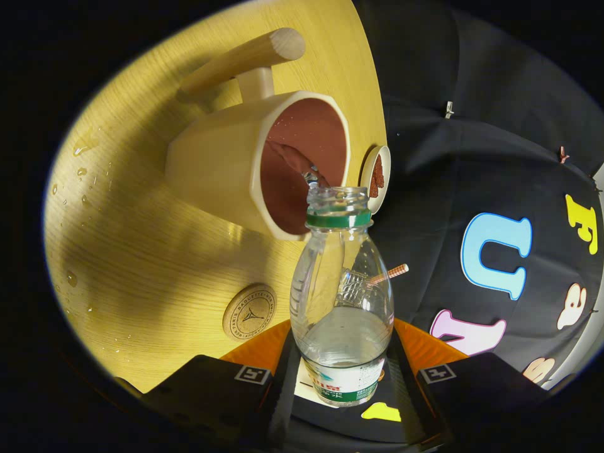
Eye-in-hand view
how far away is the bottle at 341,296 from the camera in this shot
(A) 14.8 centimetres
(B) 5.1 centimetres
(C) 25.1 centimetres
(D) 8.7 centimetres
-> (D)
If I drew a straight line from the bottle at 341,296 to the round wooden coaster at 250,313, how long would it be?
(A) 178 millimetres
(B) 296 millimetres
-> (A)
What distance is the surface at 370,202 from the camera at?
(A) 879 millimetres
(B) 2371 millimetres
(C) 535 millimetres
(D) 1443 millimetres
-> (C)
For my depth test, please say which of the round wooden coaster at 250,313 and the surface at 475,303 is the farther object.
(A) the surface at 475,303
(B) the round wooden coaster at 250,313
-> (A)
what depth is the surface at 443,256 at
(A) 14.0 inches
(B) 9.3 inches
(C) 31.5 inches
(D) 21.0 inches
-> (D)
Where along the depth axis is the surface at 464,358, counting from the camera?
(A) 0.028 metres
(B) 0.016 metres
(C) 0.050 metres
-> (C)
